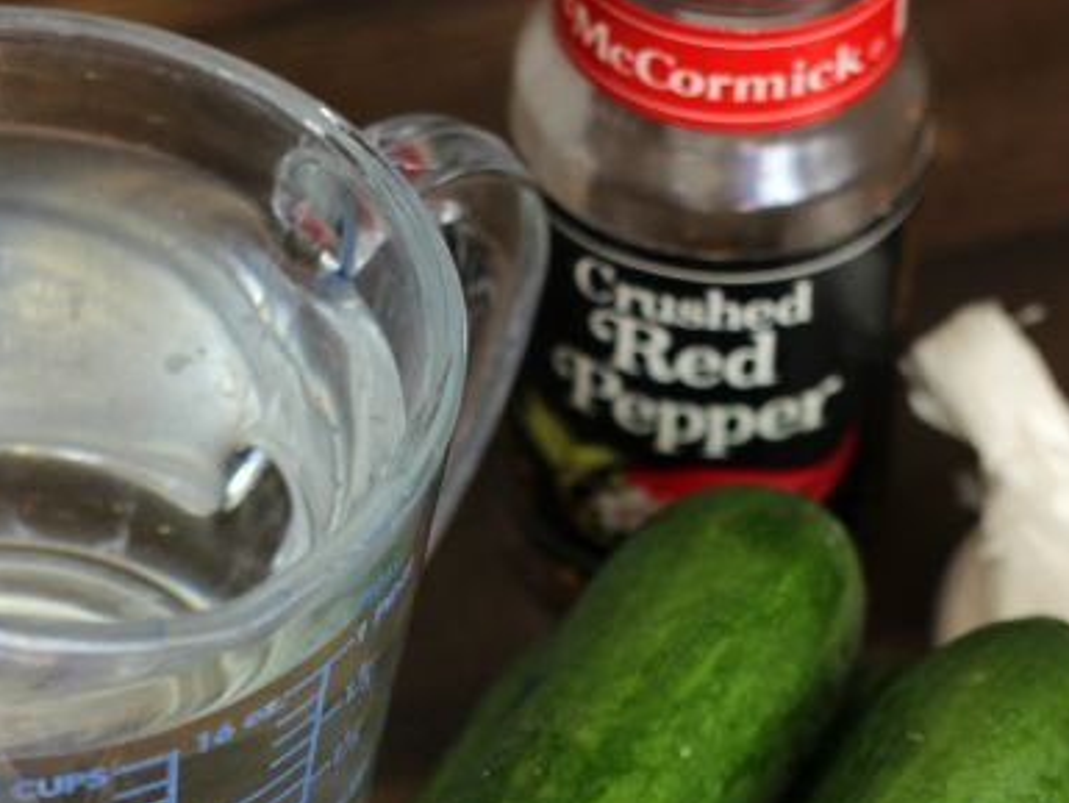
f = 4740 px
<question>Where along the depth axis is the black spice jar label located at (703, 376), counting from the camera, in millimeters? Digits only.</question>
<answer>660</answer>
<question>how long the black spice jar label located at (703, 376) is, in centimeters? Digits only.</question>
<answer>5.5</answer>
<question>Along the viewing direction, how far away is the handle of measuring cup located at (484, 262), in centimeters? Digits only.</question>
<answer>63.1</answer>
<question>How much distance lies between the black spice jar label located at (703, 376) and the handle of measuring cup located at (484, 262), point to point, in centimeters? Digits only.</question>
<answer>4.4</answer>
